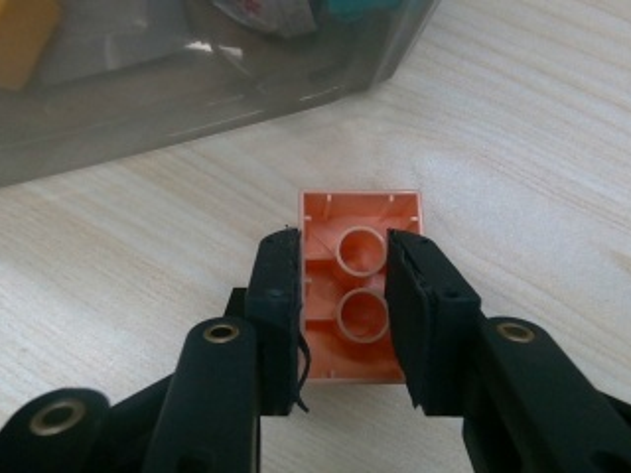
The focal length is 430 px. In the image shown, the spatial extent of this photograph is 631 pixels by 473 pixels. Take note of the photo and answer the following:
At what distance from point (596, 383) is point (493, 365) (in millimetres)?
87

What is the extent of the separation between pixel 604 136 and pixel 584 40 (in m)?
0.04

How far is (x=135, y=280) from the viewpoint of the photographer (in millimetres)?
128

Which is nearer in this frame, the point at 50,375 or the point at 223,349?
the point at 223,349

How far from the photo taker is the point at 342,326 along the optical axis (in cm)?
9.9

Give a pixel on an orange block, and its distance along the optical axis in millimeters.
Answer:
(363,211), 112 millimeters

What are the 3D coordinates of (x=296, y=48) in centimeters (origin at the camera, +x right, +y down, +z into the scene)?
(-0.6, -6.4, 14.4)

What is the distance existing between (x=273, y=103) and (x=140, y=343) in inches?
3.38

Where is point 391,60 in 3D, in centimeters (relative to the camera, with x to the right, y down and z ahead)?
(2.4, -5.7, 13.9)

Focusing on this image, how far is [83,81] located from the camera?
0.458 ft

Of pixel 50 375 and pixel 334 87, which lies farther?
pixel 334 87

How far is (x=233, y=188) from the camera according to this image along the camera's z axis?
136 mm

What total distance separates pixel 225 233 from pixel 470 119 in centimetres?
8.9

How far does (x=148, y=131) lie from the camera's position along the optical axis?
0.14 meters

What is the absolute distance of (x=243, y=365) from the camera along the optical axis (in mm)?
63

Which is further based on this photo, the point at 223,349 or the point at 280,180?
the point at 280,180

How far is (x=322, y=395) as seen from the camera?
11.9 cm

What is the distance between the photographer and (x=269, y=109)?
14.1cm
